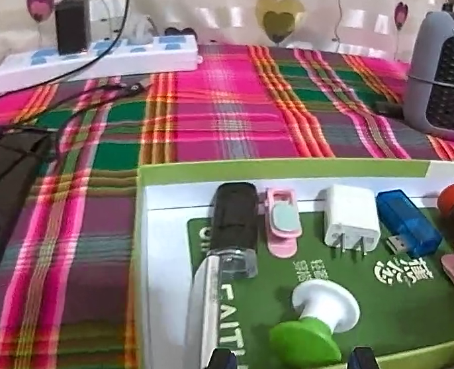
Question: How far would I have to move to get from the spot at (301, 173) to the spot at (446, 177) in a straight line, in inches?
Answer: 4.6 inches

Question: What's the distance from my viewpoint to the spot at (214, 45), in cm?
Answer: 55.8 centimeters

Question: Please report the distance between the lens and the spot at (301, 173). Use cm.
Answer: 26.0 centimeters

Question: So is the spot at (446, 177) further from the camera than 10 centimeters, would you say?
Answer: Yes

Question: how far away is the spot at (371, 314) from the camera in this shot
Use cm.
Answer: 19.9 centimeters

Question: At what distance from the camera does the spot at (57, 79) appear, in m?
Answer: 0.439 meters

